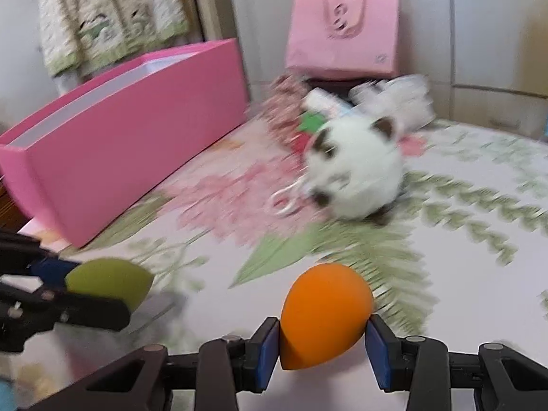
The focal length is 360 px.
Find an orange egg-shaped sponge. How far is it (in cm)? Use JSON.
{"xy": [327, 305], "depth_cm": 13.6}
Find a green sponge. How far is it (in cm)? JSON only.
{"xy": [110, 277], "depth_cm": 17.9}
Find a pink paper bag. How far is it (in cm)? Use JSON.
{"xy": [344, 32], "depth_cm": 85.4}
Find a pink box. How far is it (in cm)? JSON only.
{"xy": [76, 163], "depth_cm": 25.3}
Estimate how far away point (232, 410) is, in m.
0.06
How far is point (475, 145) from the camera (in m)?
0.34
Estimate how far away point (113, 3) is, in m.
0.85
